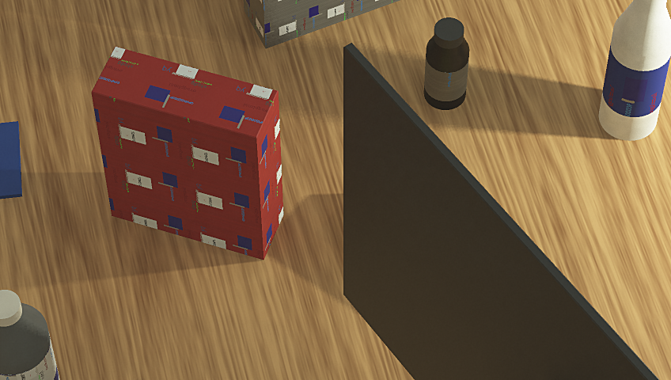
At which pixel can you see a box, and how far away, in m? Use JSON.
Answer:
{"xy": [190, 151], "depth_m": 1.888}

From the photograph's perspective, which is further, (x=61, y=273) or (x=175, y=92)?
(x=61, y=273)

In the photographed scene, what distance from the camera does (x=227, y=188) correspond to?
1918mm

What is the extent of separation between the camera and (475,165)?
2.066 m

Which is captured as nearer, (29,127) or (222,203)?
(222,203)

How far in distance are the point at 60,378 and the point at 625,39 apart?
2.072 feet

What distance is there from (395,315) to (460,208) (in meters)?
0.268

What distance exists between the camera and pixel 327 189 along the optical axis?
6.722ft

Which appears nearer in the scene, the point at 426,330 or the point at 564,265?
the point at 426,330

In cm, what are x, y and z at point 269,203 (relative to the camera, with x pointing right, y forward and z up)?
(-6.4, 195.6, -1.3)

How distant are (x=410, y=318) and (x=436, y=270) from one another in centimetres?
12.1

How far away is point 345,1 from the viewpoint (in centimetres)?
214.8

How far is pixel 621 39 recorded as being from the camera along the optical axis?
77.69 inches

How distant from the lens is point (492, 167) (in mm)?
2064

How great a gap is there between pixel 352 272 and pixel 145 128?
23.6 centimetres

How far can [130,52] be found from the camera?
74.42 inches

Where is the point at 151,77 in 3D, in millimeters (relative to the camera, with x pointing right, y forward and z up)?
(-169, 1874, 104)

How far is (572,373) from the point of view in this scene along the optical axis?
152.5 centimetres
